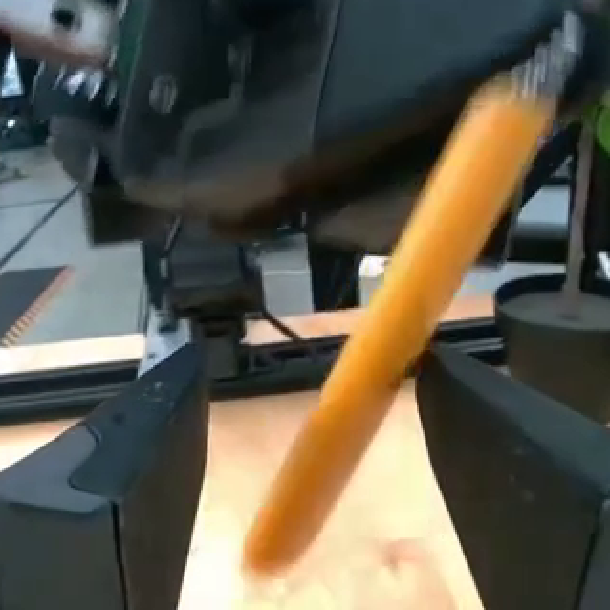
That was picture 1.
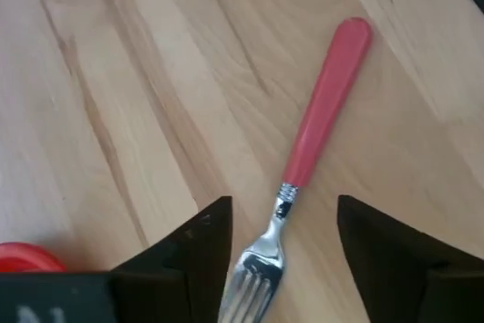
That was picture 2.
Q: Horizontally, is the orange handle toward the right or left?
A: right
